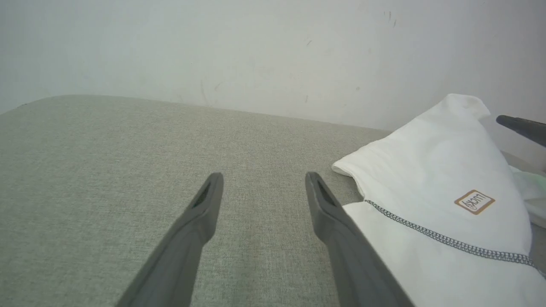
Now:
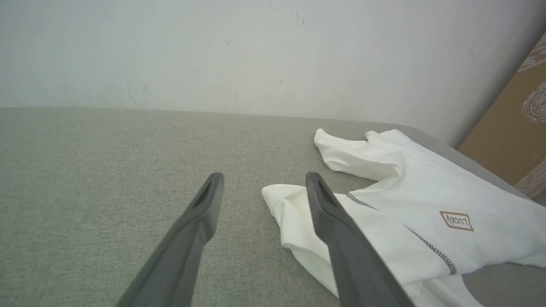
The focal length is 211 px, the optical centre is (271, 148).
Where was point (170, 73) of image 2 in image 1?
[244, 73]
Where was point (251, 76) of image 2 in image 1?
[325, 81]
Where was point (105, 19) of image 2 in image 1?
[190, 15]
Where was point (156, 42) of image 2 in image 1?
[236, 40]
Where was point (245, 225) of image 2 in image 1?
hidden
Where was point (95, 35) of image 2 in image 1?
[179, 30]
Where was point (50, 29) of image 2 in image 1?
[138, 21]
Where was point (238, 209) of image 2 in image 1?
hidden
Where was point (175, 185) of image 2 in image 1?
[272, 204]
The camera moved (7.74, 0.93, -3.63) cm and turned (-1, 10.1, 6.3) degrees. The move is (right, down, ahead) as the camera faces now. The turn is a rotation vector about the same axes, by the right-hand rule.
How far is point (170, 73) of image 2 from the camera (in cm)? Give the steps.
In image 1: (244, 73)
Lens distortion: small
With the camera's turn undone = (244, 73) rotated by (1, -10.1, -6.3) degrees = (196, 71)
Parallax in x = 196 − 170 = 26 px
Pixels from centre = 196 − 271 = -75 px
Depth = (focal length × move right − pixels from centre × move ahead) / parallax = (211 × 7.74 − (-75) × (-3.63)) / 26 = (1633.14 − 272.25) / 26 = 1360.89 / 26 = 52.3 cm
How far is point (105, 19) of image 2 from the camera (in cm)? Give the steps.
In image 1: (190, 15)
Lens distortion: too large to triangulate
Depth ≈ 42.4 cm
